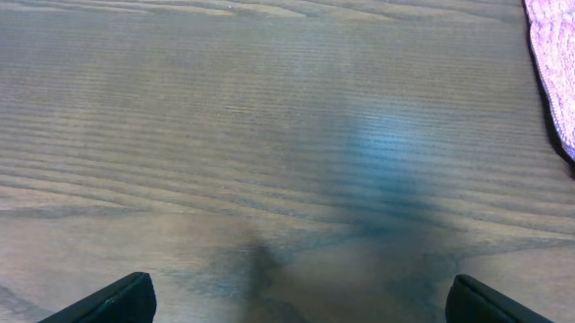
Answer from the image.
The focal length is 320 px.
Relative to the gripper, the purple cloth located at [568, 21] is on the right.
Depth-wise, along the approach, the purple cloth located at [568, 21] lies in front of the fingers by 8.3 inches.
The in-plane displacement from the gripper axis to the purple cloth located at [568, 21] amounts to 8.5 inches to the right and 2.9 inches up.
